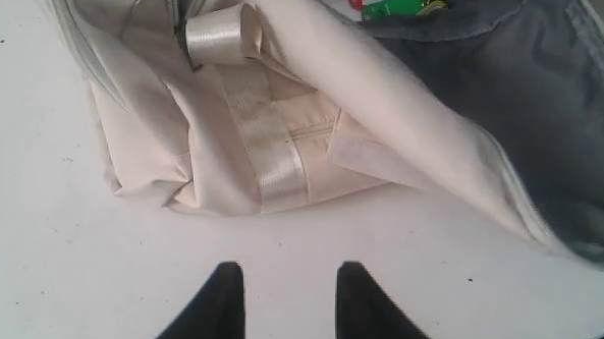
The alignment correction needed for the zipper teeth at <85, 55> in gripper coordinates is 5.0 inches to the left and 1.0 inches up.
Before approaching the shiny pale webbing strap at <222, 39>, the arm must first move 1.7 inches to the left and 1.3 inches up.
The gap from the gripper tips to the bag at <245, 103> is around 11.0 inches.
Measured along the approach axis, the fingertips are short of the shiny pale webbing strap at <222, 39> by 9.7 inches.
